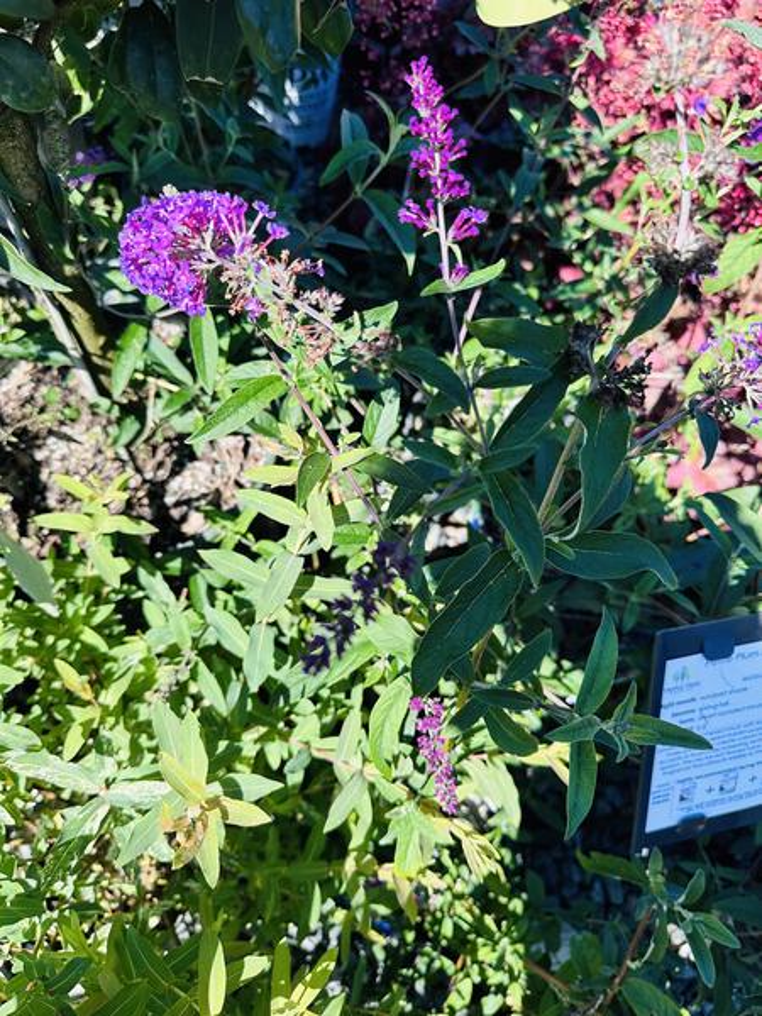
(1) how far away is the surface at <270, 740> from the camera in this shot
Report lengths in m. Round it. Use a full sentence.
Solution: The camera is separated from the surface at <270, 740> by 0.90 metres.
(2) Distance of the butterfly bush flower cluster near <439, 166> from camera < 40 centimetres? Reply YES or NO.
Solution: NO.
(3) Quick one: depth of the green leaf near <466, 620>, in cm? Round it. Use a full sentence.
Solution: The green leaf near <466, 620> has a depth from the camera of 72 centimetres.
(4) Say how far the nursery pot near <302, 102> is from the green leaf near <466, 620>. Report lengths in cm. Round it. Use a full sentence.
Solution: The green leaf near <466, 620> lies at a distance from the nursery pot near <302, 102> of about 66 centimetres.
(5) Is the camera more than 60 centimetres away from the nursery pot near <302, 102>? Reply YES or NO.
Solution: YES.
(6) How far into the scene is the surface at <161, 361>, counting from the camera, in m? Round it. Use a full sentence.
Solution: The surface at <161, 361> sits 0.98 metres from the camera.
